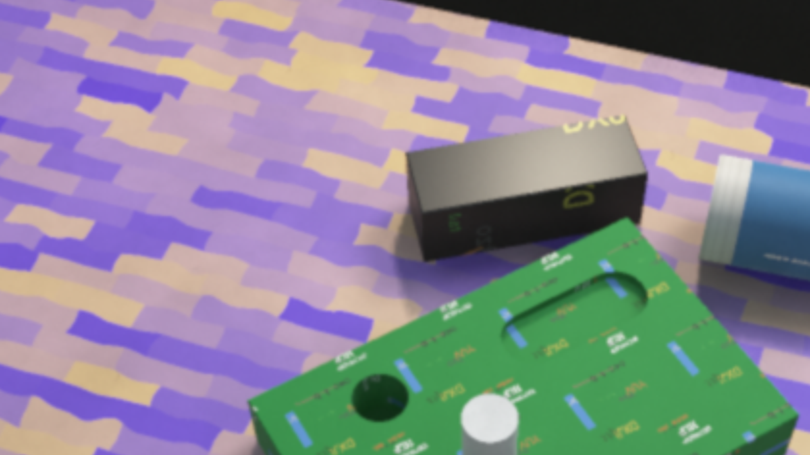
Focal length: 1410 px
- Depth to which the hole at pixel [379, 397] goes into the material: 27 mm
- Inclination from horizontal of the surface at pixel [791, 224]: 44 deg
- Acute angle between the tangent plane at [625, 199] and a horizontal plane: 90 deg
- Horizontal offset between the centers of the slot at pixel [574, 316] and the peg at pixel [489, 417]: 91 mm
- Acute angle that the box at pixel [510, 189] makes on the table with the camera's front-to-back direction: 82 deg
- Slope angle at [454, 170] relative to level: 0 deg
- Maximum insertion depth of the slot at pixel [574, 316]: 5 mm
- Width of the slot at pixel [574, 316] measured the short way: 28 mm
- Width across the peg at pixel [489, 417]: 22 mm
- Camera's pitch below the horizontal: 50 deg
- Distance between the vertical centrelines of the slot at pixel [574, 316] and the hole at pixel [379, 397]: 95 mm
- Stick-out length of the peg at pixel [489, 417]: 48 mm
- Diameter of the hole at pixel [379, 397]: 25 mm
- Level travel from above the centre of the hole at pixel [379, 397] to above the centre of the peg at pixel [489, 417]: 61 mm
